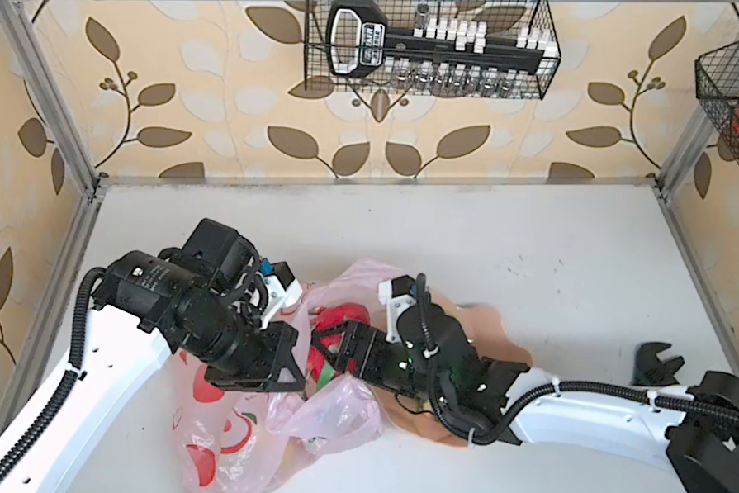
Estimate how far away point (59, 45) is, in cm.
103.1
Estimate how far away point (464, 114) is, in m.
1.142
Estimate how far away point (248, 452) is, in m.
0.748
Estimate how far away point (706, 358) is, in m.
0.979
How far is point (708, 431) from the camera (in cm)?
50.2
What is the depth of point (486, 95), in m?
0.903
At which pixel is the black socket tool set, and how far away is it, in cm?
(434, 55), 85.9 cm
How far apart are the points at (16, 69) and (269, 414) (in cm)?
75.7
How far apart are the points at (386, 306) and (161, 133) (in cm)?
63.9
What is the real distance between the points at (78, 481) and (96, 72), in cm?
84.4
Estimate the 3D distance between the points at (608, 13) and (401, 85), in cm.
37.2
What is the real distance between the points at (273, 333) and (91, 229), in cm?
68.5
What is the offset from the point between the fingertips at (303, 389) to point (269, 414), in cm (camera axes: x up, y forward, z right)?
-2.2, -2.6, -3.6
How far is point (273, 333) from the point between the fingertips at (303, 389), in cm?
10.6
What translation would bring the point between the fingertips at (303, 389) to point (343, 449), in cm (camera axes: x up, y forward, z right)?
-9.3, 6.9, 4.7
